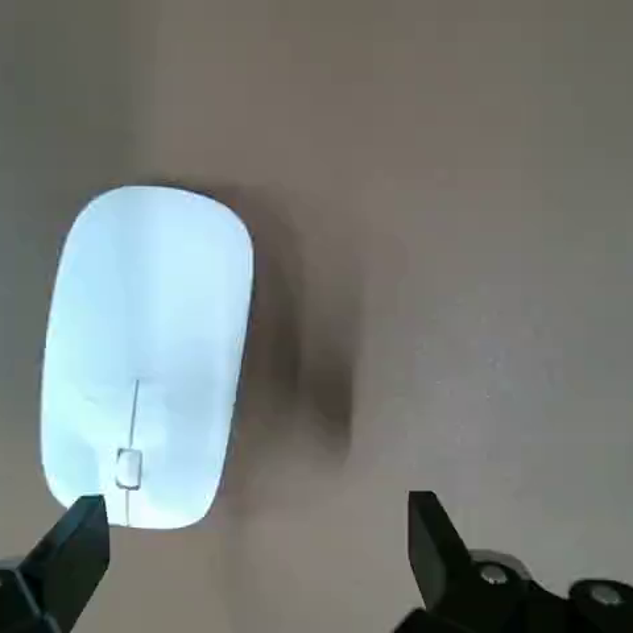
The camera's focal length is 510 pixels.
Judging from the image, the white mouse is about 10.5 centimeters long.
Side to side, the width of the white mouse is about 5.8 centimeters.
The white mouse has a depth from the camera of 15.1 centimeters.
